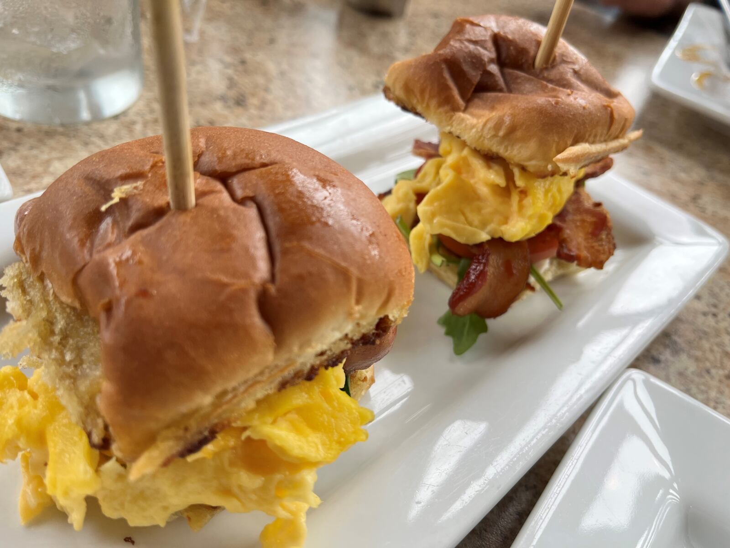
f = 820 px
Question: Not the length, the width: how wide is the shiny glazed bun near [214, 276]?
Answer: Probably around 68 mm.

Question: Give me the direct distance from the scrambled egg near [474, 199] to the breakfast slider near [503, 164].
Answer: Close to 13 mm.

Question: Quick question, how long is the breakfast slider near [503, 164]?
Answer: around 96 mm

Question: What's the distance to the scrambled egg near [474, 199] from the camera position?
Answer: Approximately 237 mm.

Question: How much distance lies between the crispy bacon near [584, 232] and the strip of bacon near [492, 279], point to point?
Answer: Approximately 37 mm.

